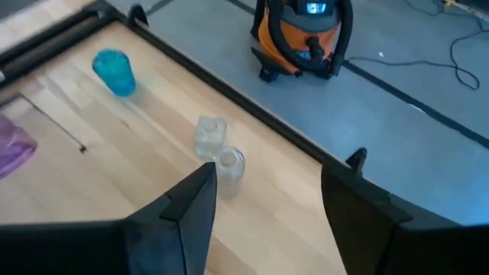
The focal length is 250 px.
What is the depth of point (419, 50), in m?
1.941
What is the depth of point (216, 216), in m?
0.451
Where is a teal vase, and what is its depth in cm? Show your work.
Location: (113, 71)
Edges: (104, 82), (129, 60)
Apparent size = sqrt((129 - 104)^2 + (82 - 60)^2) = 33 px
Actual size: about 6.8 cm
Distance = focal length * actual size / apparent size = 250 * 6.8 / 33 = 51.5 cm
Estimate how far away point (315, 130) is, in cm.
152.4
